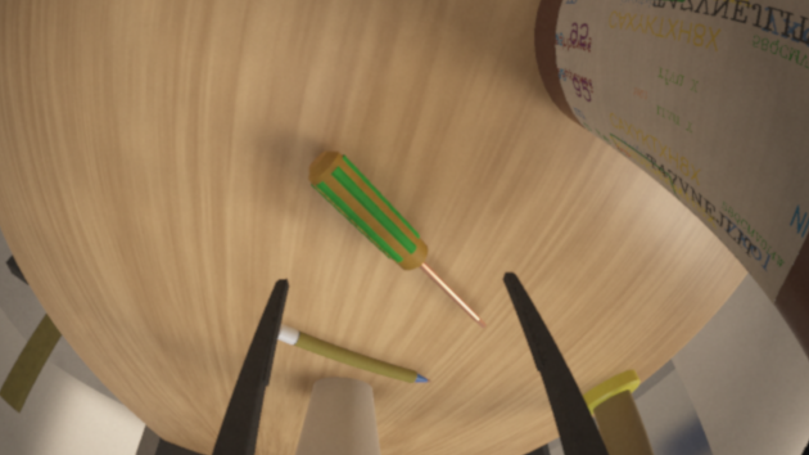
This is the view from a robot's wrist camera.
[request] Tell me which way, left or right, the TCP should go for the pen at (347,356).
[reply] Left
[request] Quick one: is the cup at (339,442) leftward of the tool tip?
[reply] Yes
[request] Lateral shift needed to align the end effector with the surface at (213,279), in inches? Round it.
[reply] 4 in to the left
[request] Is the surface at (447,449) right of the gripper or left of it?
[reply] Right
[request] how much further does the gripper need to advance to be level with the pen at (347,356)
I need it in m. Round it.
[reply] 0.02 m
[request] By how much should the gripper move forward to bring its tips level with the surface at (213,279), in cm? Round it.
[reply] 3 cm
